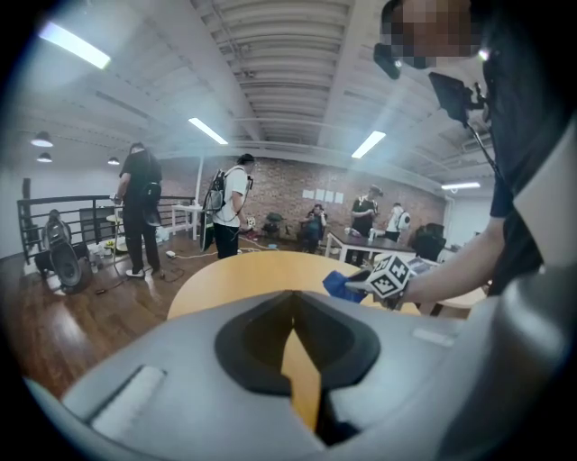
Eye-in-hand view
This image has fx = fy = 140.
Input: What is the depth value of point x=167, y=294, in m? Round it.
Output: 1.1 m
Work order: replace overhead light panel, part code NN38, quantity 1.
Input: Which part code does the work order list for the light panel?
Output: The work order lists part code NN38.
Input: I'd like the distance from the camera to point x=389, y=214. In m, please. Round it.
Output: 3.4 m
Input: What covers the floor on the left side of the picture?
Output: Dark brown wood flooring
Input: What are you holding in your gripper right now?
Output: Nothing
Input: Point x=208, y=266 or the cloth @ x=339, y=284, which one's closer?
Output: the cloth @ x=339, y=284
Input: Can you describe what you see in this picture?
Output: A fisheye view over a gripper shows a round wooden table, a person beside it on the right, and several people standing or sitting around a large room with a brick wall.
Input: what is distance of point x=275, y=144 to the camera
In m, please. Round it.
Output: 2.9 m
